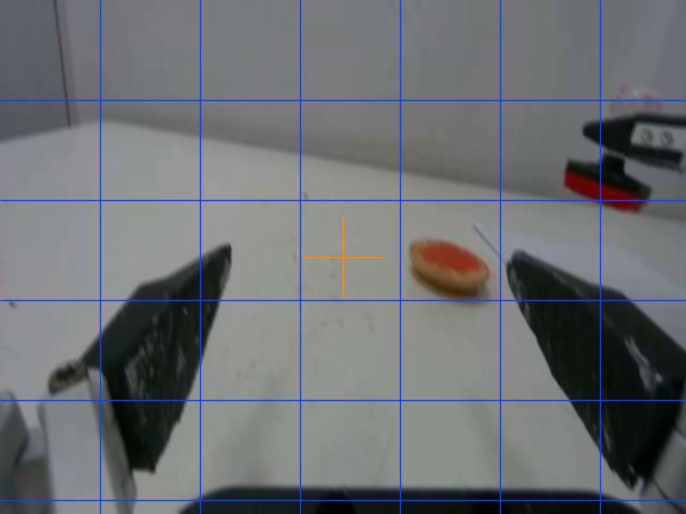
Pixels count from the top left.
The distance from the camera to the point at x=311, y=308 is 25.9 centimeters.
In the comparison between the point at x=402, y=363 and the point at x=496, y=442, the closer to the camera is the point at x=496, y=442.
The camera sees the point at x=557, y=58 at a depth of 52.5 centimeters.
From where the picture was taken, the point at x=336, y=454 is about 16.3 centimeters away.
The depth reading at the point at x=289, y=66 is 59.5 centimeters.
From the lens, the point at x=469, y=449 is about 17.5 centimeters away.
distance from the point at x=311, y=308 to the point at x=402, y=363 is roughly 7.5 centimeters
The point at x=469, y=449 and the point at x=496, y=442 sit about 1.6 centimeters from each other.
